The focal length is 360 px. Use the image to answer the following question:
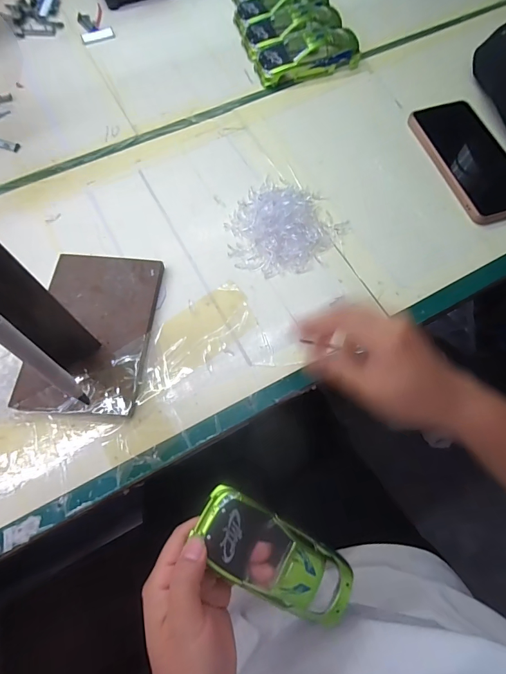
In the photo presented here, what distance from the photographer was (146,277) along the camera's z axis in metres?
0.342

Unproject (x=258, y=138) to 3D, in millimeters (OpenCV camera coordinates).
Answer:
(6, -230, 420)

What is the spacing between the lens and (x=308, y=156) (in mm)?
410

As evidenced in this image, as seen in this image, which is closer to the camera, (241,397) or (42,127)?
(241,397)

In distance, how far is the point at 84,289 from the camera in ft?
1.106

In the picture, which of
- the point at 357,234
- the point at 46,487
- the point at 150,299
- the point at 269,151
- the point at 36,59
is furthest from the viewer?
the point at 36,59

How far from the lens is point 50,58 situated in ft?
1.531

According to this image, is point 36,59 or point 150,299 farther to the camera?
point 36,59

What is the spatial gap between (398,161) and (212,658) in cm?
46.8

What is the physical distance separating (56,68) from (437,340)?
2.588ft

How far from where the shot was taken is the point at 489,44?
428 millimetres

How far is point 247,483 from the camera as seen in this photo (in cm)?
51.8

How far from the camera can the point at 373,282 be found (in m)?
0.353

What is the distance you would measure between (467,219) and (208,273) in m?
0.270

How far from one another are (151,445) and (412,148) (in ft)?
1.360

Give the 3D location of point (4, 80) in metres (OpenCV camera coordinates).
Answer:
(-0.308, -0.318, 0.450)

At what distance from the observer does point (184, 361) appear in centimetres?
32.4

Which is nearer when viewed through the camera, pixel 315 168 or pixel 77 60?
pixel 315 168

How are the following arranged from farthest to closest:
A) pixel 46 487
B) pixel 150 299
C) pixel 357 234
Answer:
pixel 357 234
pixel 150 299
pixel 46 487

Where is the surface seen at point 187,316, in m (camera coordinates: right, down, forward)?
(-0.062, -0.020, 0.340)

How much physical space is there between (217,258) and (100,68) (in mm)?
323

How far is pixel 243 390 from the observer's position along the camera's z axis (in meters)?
0.315

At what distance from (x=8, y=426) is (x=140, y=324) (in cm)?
13.5
